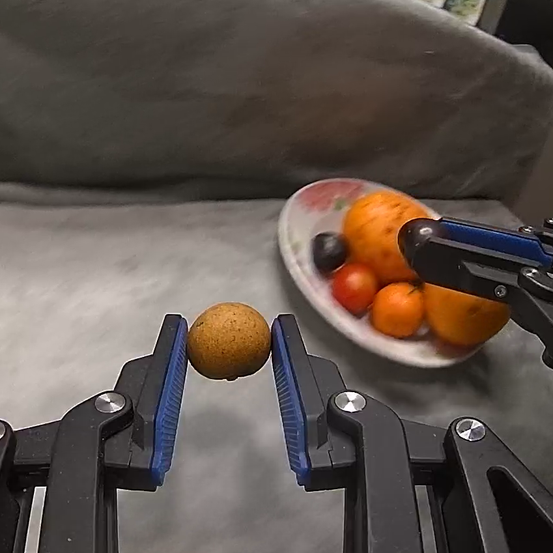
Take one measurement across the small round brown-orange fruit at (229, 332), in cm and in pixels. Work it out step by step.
Actual size ≈ 2.3 cm
Edge pixels: (229, 302), (229, 380)
Size in pixels = 380 − 302 = 78 px
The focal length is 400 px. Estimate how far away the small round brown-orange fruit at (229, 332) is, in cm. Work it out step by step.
Depth = focal length × actual size ÷ size in pixels = 400 × 2.3 ÷ 78 = 11.8 cm
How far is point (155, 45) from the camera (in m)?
0.223
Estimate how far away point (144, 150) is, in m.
0.274
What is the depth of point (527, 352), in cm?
25.3
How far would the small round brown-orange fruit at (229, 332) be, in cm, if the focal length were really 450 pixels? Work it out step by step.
Depth = focal length × actual size ÷ size in pixels = 450 × 2.3 ÷ 78 = 13.3 cm
